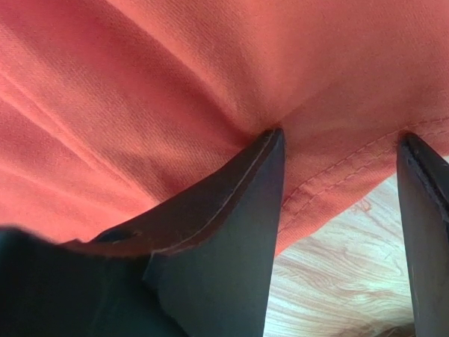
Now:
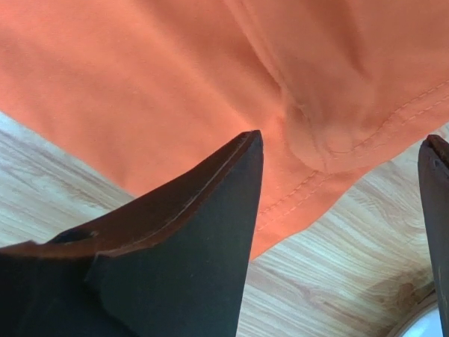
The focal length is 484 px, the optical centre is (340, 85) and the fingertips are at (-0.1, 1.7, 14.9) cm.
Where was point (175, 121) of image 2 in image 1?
[30, 220]
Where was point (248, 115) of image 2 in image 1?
[119, 206]
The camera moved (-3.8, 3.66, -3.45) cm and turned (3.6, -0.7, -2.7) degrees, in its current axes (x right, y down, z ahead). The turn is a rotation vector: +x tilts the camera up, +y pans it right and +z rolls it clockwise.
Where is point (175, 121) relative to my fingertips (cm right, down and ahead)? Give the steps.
In image 1: (30, 220)
Lens distortion: small
Without the rotation = (30, 220) rotated by (-3.6, 0.7, 2.7) degrees = (26, 237)
Shift in x = 26 - 175 = -149 px
Pixels from centre = 26 - 340 = -314 px
Depth = (focal length * move right - pixels from centre * move ahead) / shift = (484 * (-3.8) - (-314) * (-3.45)) / (-149) = (-1839.2 - 1083.3) / (-149) = -2922.5 / (-149) = 19.6 cm
Right of the camera = (x - centre x) * depth / focal length = (175 - 340) * 19.6 / 484 = -6.7 cm
Down from the camera = (y - centre y) * depth / focal length = (121 - 85) * 19.6 / 484 = 1.5 cm
Offset = (right, down, depth) - fingertips = (-6.7, 1.5, 19.6) - (-0.1, 1.7, 14.9) = (-6.6, -0.2, 4.7) cm
Between the fingers? no
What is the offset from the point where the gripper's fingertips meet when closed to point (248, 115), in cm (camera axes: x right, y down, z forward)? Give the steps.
In image 1: (119, 206)
Lens distortion: small
Without the rotation = (119, 206) rotated by (-3.6, 0.7, 2.7) degrees = (116, 227)
Shift in x = 116 - 248 = -132 px
Pixels from centre = 116 - 340 = -224 px
Depth = (focal length * move right - pixels from centre * move ahead) / shift = (484 * (-3.8) - (-224) * (-3.45)) / (-132) = (-1839.2 - 772.8) / (-132) = -2612 / (-132) = 19.8 cm
Right of the camera = (x - centre x) * depth / focal length = (248 - 340) * 19.8 / 484 = -3.8 cm
Down from the camera = (y - centre y) * depth / focal length = (115 - 85) * 19.8 / 484 = 1.2 cm
Offset = (right, down, depth) - fingertips = (-3.8, 1.2, 19.8) - (-0.1, 1.7, 14.9) = (-3.7, -0.5, 4.9) cm
Between the fingers? no
